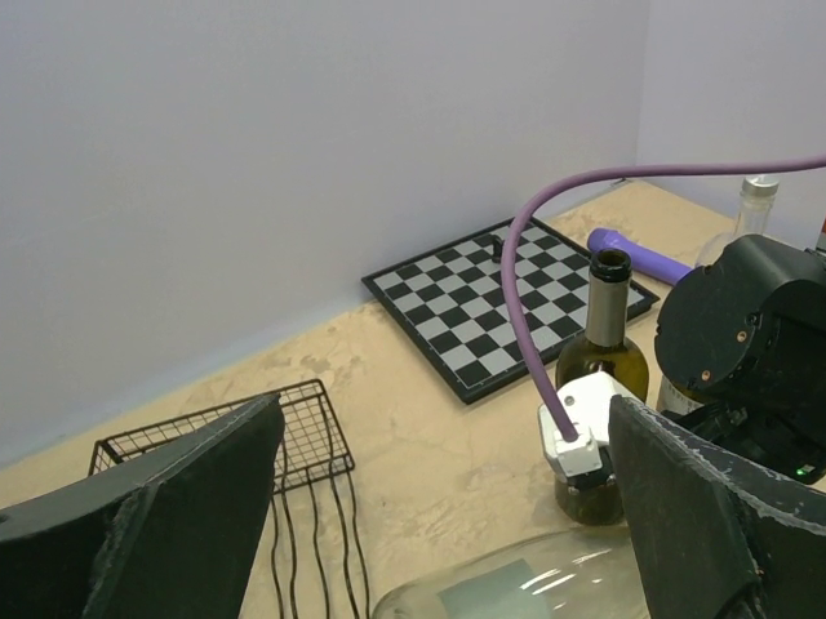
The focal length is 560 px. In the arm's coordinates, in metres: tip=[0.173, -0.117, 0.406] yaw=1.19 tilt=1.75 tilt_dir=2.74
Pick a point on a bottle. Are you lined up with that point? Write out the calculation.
Bottle: at (563, 574)
Going straight down, the gripper lands: below the image
Offset right in the image: about 0.055 m
Offset up in the image: about 0.147 m
Image right, in the arm's axes = (cos(yaw), sin(yaw)) = (cos(1.19), sin(1.19)) = (0.372, 0.928)
Image up, in the arm's axes = (-sin(yaw), cos(yaw)) = (-0.928, 0.372)
Move = offset right * image right + offset up * image up = 0.055 * (0.372, 0.928) + 0.147 * (-0.928, 0.372) = (-0.116, 0.106) m
Target = tip + move = (0.173, -0.117) + (-0.116, 0.106) = (0.057, -0.011) m
Length of the move = sqrt((-0.116)^2 + 0.106^2) = 0.157 m
Lined up (within 0.02 m)? 0.157 >= 0.02, so no
